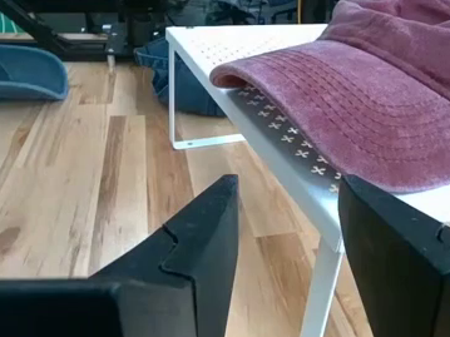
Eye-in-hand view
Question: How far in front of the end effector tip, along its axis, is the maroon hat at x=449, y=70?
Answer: ~10.6 centimeters

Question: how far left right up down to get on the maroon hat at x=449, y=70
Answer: right 8.8 centimeters / up 0.8 centimeters

